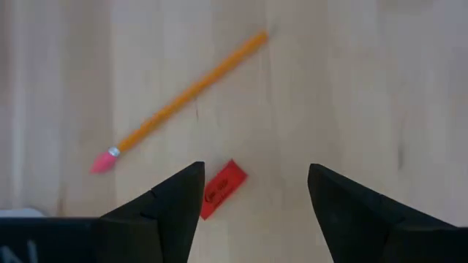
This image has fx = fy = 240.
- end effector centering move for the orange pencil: 5.5 centimetres left / 1.4 centimetres up
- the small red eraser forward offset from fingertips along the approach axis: 7.0 centimetres
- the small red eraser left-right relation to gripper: left
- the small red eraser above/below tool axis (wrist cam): 5.1 centimetres down
